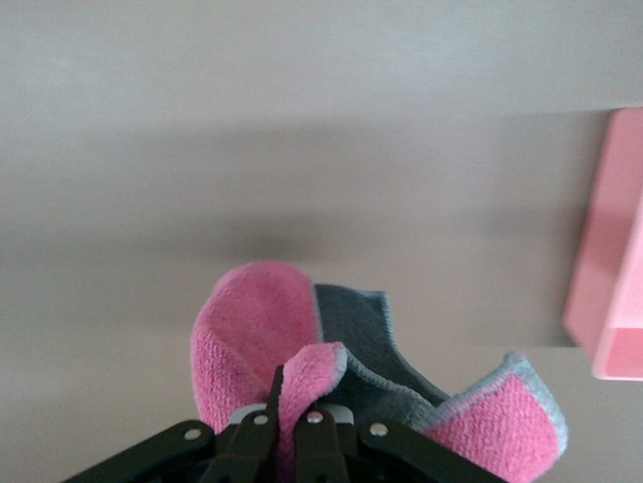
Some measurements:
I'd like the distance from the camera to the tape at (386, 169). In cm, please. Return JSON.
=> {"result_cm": null}
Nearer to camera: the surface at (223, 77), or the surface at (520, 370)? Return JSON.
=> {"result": "surface at (520, 370)"}
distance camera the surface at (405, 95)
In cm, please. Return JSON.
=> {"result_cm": 46.9}
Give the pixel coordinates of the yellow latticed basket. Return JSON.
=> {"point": null}
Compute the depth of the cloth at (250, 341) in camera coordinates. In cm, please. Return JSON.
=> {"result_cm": 18.8}
